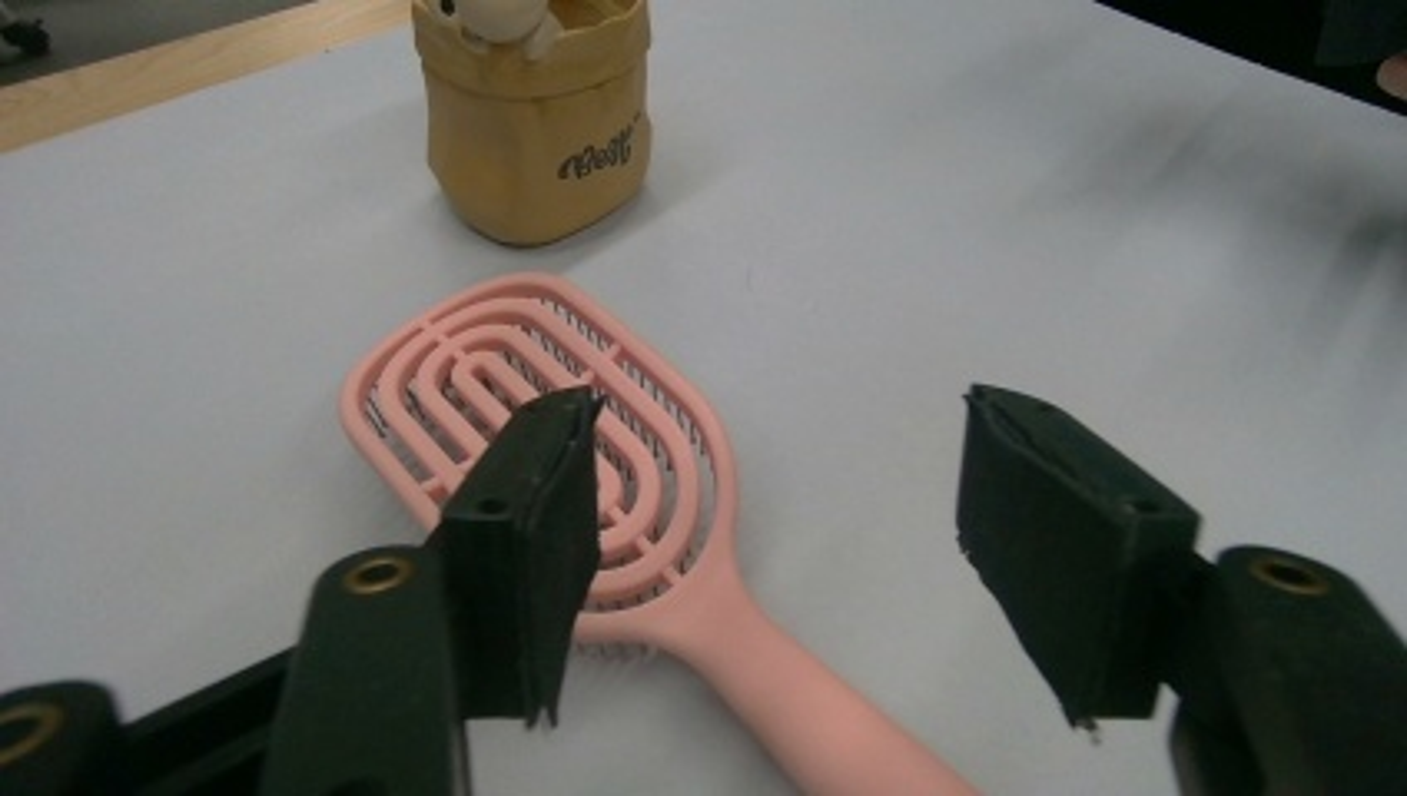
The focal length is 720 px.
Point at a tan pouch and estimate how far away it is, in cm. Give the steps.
Position in the image: (539, 124)
Opposite edges: (429, 122), (648, 122)
Size in pixels = 648 − 429 = 219 px
True size ≈ 7.8 cm
Distance from the camera = focal length × true size ÷ size in pixels = 720 × 7.8 ÷ 219 = 25.6 cm
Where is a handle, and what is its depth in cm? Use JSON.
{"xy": [841, 751], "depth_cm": 14.9}
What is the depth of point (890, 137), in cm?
34.0
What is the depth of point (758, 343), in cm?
25.3
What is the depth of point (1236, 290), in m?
0.29
